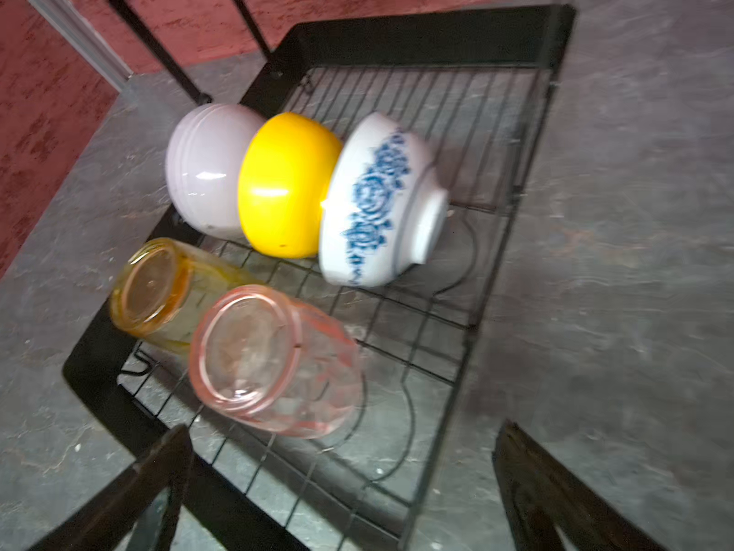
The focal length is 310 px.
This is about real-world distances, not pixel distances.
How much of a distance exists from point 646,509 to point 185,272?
11.39 inches

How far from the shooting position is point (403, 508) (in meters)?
0.209

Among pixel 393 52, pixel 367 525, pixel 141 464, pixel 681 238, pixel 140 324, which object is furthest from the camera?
pixel 393 52

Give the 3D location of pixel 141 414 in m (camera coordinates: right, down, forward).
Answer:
(-0.194, 0.112, 0.250)

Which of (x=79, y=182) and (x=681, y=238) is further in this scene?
(x=79, y=182)

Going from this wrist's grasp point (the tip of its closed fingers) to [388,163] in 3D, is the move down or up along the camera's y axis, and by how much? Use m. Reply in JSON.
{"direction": "up", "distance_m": 0.107}

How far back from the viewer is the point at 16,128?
0.468 meters

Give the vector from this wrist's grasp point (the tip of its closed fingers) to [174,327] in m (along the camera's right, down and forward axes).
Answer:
(-0.111, -0.018, 0.089)

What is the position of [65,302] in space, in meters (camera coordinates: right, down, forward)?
(-0.400, 0.034, 0.373)

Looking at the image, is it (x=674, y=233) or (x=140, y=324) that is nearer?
(x=140, y=324)

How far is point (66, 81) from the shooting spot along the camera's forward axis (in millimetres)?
524

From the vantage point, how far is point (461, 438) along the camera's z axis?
21.6 centimetres

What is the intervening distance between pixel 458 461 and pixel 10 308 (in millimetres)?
605

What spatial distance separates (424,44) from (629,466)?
0.348m

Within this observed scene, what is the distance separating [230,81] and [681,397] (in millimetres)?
600

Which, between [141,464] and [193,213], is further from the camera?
[193,213]

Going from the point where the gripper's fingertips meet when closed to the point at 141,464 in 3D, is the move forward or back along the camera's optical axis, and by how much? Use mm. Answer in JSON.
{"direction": "back", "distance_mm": 22}

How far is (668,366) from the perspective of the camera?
205 millimetres

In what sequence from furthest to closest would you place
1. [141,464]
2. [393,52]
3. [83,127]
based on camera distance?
[83,127], [393,52], [141,464]

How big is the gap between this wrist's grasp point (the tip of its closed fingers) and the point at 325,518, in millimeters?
164

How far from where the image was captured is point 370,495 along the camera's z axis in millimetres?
215

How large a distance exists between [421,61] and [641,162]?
212 mm

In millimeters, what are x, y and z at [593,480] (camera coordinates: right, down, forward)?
(129, 110, 193)

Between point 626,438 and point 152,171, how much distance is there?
578mm

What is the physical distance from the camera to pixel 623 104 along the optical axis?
0.281 m

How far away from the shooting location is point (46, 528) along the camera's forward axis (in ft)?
0.863

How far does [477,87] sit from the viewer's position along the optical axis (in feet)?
1.044
